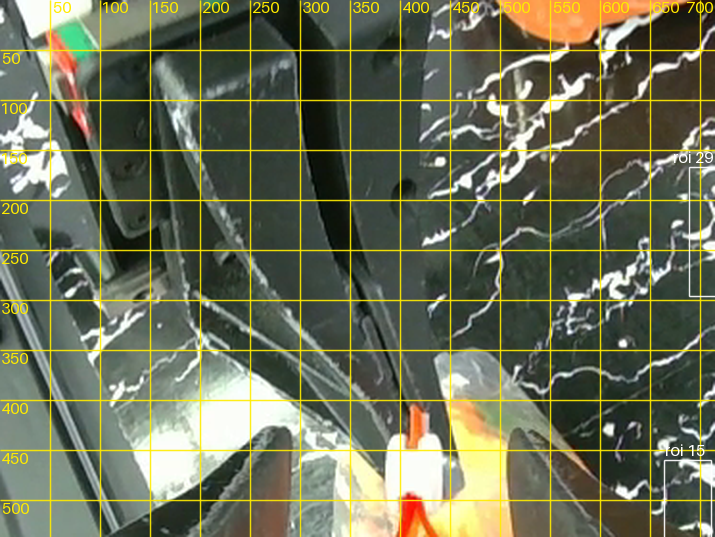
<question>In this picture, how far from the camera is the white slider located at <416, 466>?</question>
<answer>It's roughly 17.4 centimeters from the lens.</answer>
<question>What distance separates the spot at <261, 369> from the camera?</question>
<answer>Somewhere near 20.1 centimeters.</answer>
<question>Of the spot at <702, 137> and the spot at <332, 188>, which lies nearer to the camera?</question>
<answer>The spot at <332, 188> sits closer.</answer>
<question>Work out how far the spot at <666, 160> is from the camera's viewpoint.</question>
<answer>Close to 43.3 centimeters.</answer>
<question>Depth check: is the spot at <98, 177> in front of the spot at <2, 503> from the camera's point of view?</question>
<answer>Yes.</answer>
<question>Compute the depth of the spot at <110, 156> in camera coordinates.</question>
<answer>13.6 centimeters.</answer>
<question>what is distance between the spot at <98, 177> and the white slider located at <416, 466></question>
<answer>It comes to 9.3 centimeters.</answer>
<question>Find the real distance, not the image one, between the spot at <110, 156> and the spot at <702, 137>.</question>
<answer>Somewhere around 38.6 centimeters.</answer>
